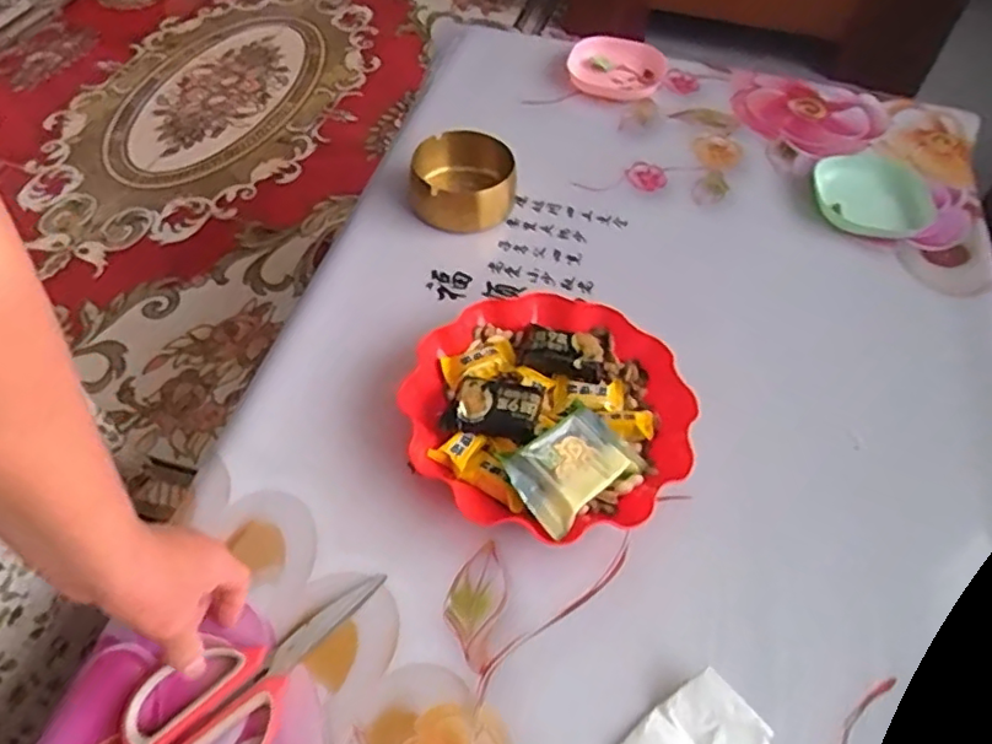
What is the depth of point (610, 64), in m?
0.925
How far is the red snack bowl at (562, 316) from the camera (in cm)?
59.0
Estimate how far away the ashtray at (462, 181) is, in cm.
77.3
